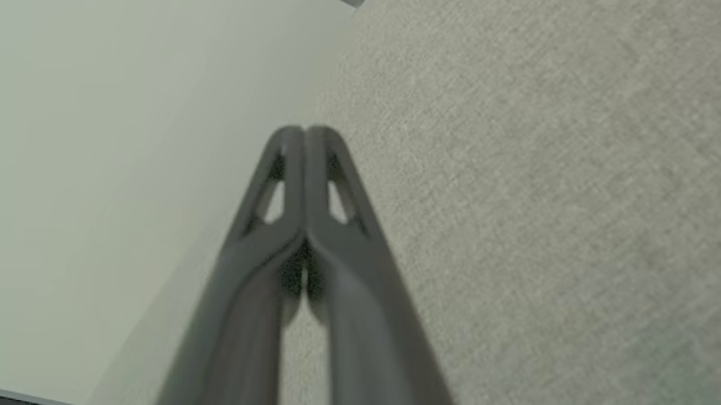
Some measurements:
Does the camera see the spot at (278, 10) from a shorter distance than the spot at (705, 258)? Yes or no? No.
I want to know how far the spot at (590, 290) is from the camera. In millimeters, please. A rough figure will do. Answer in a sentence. The camera is 170 millimetres from the spot at (590, 290).
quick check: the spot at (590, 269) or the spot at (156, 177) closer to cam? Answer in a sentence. The spot at (590, 269) is closer to the camera.
